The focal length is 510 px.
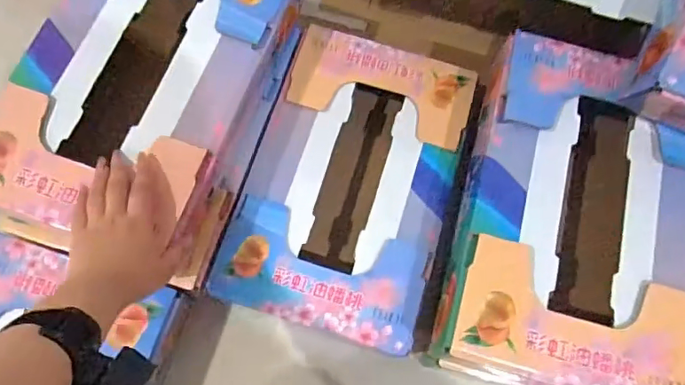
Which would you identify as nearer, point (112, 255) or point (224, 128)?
point (112, 255)

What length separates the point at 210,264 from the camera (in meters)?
0.623

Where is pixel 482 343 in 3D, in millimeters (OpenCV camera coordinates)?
(139, 151, 514)

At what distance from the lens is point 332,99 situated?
69.0 centimetres

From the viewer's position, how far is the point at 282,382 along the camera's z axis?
67.7 cm

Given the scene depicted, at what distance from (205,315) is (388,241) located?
26.4 cm

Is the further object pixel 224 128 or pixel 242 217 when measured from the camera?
pixel 242 217

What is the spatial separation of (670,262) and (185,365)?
59.8 centimetres

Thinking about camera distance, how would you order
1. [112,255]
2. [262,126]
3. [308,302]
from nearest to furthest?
[112,255], [308,302], [262,126]

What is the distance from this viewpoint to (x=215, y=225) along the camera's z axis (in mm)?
636

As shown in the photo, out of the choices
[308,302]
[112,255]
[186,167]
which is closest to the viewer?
[112,255]

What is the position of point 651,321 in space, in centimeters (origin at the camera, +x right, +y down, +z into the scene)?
(31.7, 13.2, 52.8)

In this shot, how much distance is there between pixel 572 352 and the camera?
520 mm

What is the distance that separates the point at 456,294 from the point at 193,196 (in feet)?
0.973

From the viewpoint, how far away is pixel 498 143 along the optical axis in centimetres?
58.8

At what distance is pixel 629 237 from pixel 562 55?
0.733ft

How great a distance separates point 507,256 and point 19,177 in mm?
516

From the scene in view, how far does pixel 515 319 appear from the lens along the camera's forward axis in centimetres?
52.6

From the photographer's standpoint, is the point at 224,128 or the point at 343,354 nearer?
the point at 224,128

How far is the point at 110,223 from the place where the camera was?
1.602 feet

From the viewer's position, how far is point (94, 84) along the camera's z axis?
57.4 cm

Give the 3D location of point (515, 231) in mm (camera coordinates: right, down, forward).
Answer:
(186, 42, 555)

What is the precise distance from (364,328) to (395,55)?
0.370 m
